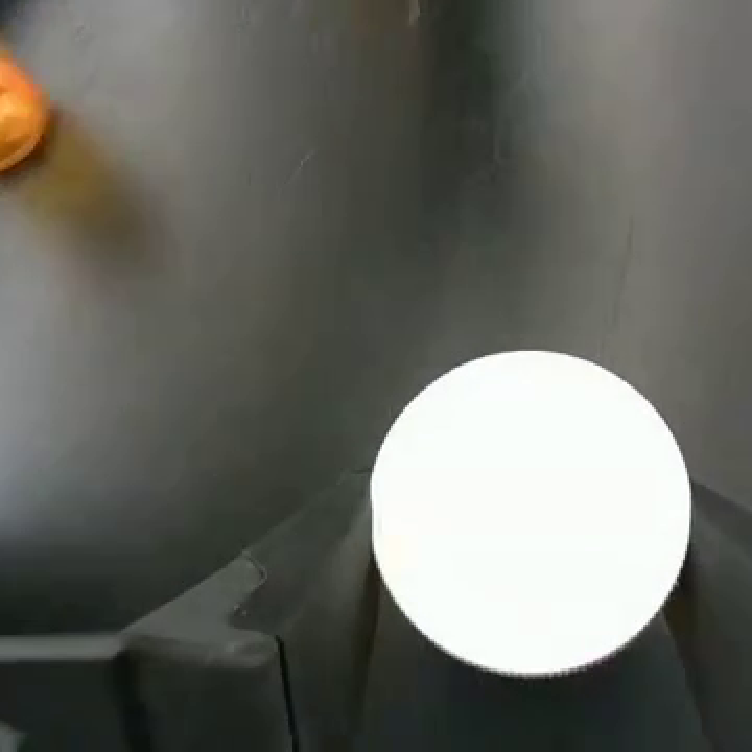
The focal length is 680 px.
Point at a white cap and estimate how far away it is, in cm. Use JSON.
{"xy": [531, 508], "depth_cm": 9.7}
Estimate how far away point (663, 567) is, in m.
0.091
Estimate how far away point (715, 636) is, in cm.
8.6
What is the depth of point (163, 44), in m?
0.226
